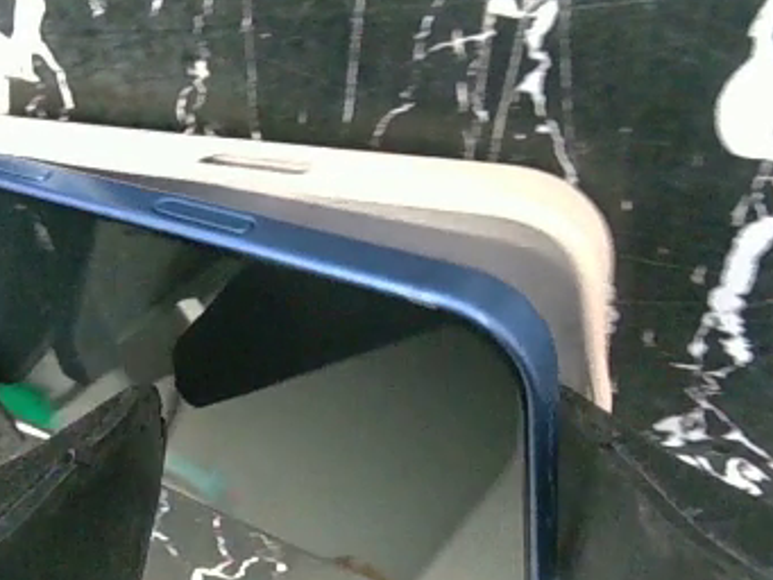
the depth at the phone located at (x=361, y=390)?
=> 5 inches.
